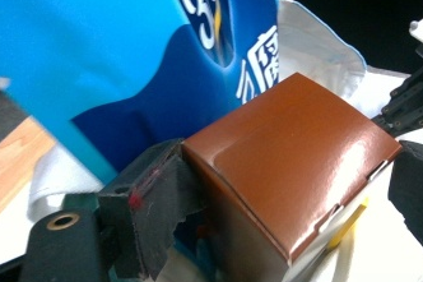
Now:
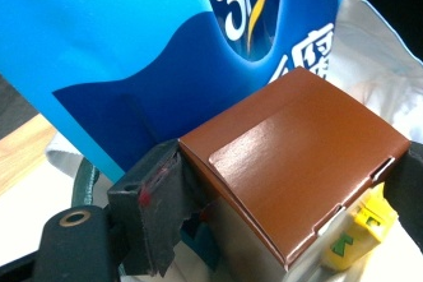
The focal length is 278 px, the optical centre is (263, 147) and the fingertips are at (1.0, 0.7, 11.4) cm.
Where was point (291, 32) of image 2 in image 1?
[244, 37]
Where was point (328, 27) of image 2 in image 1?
[272, 29]
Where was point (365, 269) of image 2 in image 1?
[355, 240]
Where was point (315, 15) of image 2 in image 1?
[261, 19]
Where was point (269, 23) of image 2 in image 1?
[226, 31]
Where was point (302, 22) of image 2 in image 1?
[252, 26]
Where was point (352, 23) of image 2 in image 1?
[287, 24]
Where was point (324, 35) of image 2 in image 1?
[270, 36]
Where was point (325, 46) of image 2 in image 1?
[273, 46]
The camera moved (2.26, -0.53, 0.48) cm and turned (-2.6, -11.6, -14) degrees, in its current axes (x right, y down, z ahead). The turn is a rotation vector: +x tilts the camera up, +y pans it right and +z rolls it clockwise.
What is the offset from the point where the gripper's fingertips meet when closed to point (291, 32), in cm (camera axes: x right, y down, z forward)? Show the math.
Same point in image 1: (244, 37)
Lens distortion: small
Without the rotation = (244, 37) rotated by (2.6, 11.6, 14) degrees = (330, 26)
Disparity in x = 330 - 291 = 39 px
Pixels from centre = 330 - 263 = 67 px
Depth = (focal length * move right - pixels from centre * move ahead) / disparity = (278 * 2.26 - 67 * 0.48) / 39 = (628.28 - 32.16) / 39 = 596.12 / 39 = 15.3 cm
Right of the camera = (x - centre x) * depth / focal length = (291 - 263) * 15.3 / 278 = 1.5 cm
Down from the camera = (y - centre y) * depth / focal length = (32 - 147) * 15.3 / 278 = -6.3 cm
From the fingertips = (right, down, depth) - fingertips = (1.5, -6.3, 15.3) - (1.0, 0.7, 11.4) = (0.5, -7.0, 3.9) cm
Between the fingers? no
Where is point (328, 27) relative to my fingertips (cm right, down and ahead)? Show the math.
Same point in image 1: (272, 29)
Lens distortion: small
Without the rotation = (272, 29) rotated by (2.6, 11.6, 14) degrees = (362, 22)
Disparity in x = 362 - 328 = 34 px
Pixels from centre = 362 - 263 = 99 px
Depth = (focal length * move right - pixels from centre * move ahead) / disparity = (278 * 2.26 - 99 * 0.48) / 34 = (628.28 - 47.52) / 34 = 580.76 / 34 = 17.1 cm
Right of the camera = (x - centre x) * depth / focal length = (328 - 263) * 17.1 / 278 = 4.0 cm
Down from the camera = (y - centre y) * depth / focal length = (27 - 147) * 17.1 / 278 = -7.4 cm
From the fingertips = (right, down, depth) - fingertips = (4.0, -7.4, 17.1) - (1.0, 0.7, 11.4) = (3.0, -8.1, 5.7) cm
Between the fingers? no
